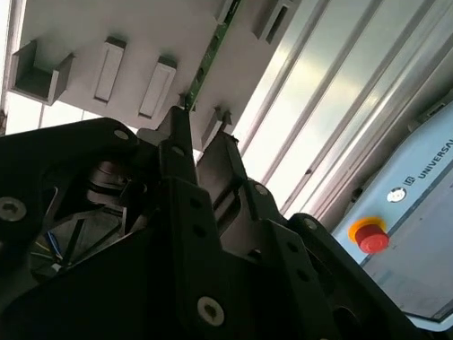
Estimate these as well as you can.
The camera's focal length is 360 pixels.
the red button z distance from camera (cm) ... 34.5
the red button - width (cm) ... 2.8
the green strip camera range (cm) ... 29.0
